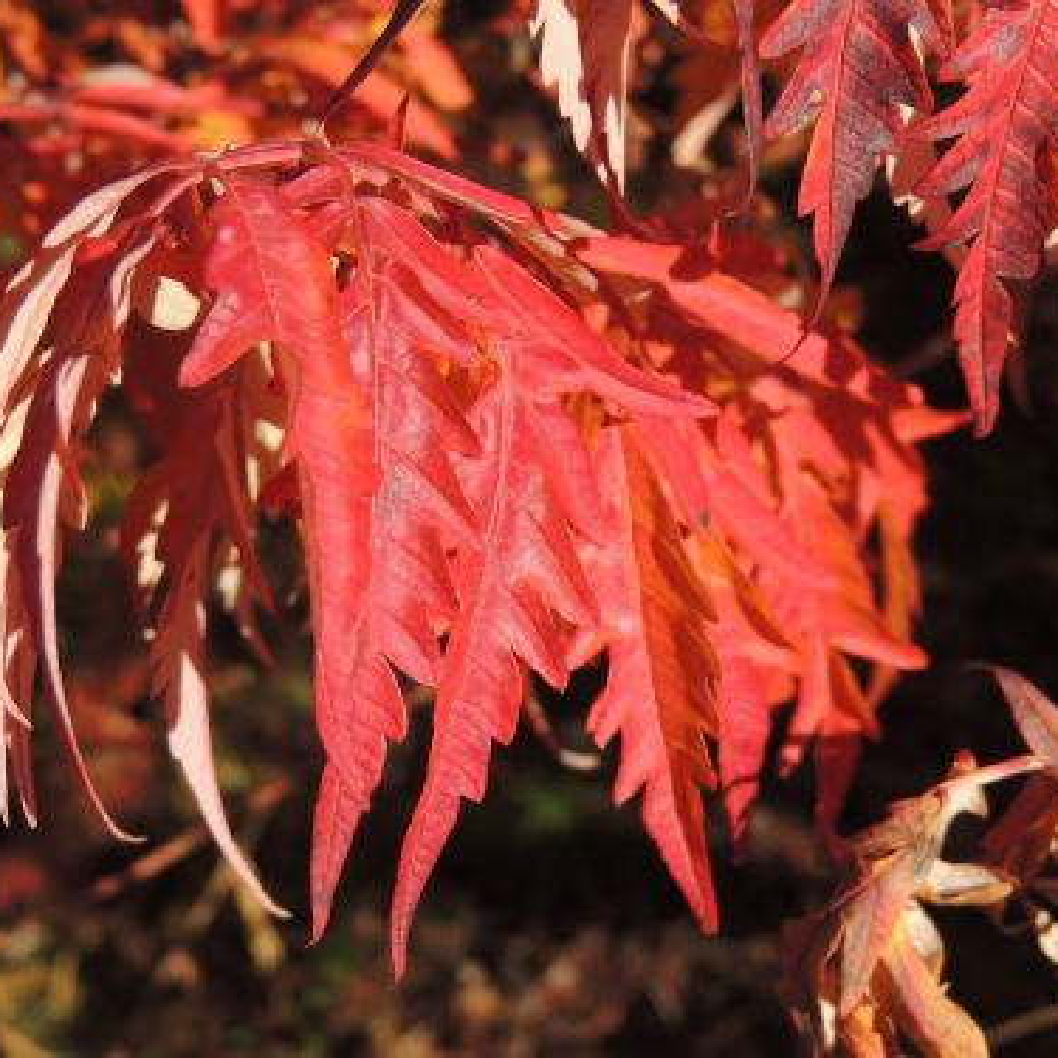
Depth of the drooping leaf cluster at (438, 483) from the viewer, in cm? Tell me briefly.
Depth: 36.7 cm.
what depth is the red leaflet at (655, 664) at
(in cm) Tell me briefly.
I'd estimate 41.0 cm.
Along the viewing direction, how far away is the surface at (664, 813), in cm? Tell me briefly.
I'd say 41.0 cm.
Estimate, in the real 3D scene, the distance from the drooping leaf cluster at (438, 483) to the surface at (622, 548). (in cm) Tell me briefly.
approx 4.9 cm
From the camera, how far is the surface at (622, 548), in cm? Tell me briefly.
Roughly 40.7 cm.
